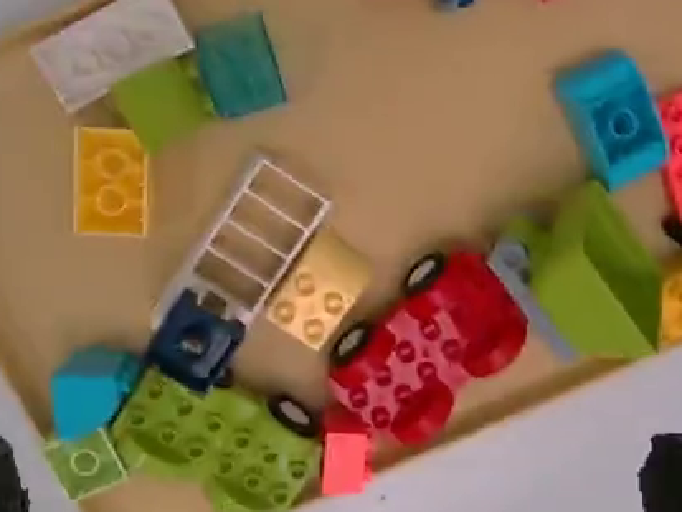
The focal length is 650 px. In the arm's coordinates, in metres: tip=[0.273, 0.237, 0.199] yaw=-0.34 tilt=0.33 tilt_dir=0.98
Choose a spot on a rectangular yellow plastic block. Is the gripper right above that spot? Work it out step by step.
Rectangular yellow plastic block: at (111, 159)
Where the gripper would land: (296, 248)
Error right in the image: about -0.083 m
Error up in the image: about 0.044 m
Image right, in the arm's axes = (cos(yaw), sin(yaw)) = (cos(-0.34), sin(-0.34)) = (0.943, -0.333)
Image up, in the arm's axes = (-sin(yaw), cos(yaw)) = (0.333, 0.943)
Move = error right * image right + error up * image up = -0.083 * (0.943, -0.333) + 0.044 * (0.333, 0.943) = (-0.064, 0.069) m
Target = tip + move = (0.273, 0.237) + (-0.064, 0.069) = (0.209, 0.306) m
Length of the move = sqrt((-0.064)^2 + 0.069^2) = 0.094 m
Lined up (within 0.02 m)? 0.094 >= 0.02, so no
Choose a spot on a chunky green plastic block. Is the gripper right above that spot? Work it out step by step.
Chunky green plastic block: at (595, 278)
Where the gripper would land: (296, 248)
Error right in the image: about 0.123 m
Error up in the image: about -0.007 m
Image right, in the arm's axes = (cos(yaw), sin(yaw)) = (cos(-0.34), sin(-0.34)) = (0.943, -0.333)
Image up, in the arm's axes = (-sin(yaw), cos(yaw)) = (0.333, 0.943)
Move = error right * image right + error up * image up = 0.123 * (0.943, -0.333) + (-0.007) * (0.333, 0.943) = (0.114, -0.048) m
Target = tip + move = (0.273, 0.237) + (0.114, -0.048) = (0.387, 0.189) m
Length of the move = sqrt(0.114^2 + (-0.048)^2) = 0.124 m
Lined up (within 0.02 m)? 0.124 >= 0.02, so no
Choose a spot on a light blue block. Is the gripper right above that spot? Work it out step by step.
Light blue block: at (603, 93)
Where the gripper would land: (296, 248)
Error right in the image: about 0.145 m
Error up in the image: about 0.073 m
Image right, in the arm's axes = (cos(yaw), sin(yaw)) = (cos(-0.34), sin(-0.34)) = (0.943, -0.333)
Image up, in the arm's axes = (-sin(yaw), cos(yaw)) = (0.333, 0.943)
Move = error right * image right + error up * image up = 0.145 * (0.943, -0.333) + 0.073 * (0.333, 0.943) = (0.161, 0.021) m
Target = tip + move = (0.273, 0.237) + (0.161, 0.021) = (0.434, 0.258) m
Length of the move = sqrt(0.161^2 + 0.021^2) = 0.162 m
Lined up (within 0.02 m)? 0.162 >= 0.02, so no
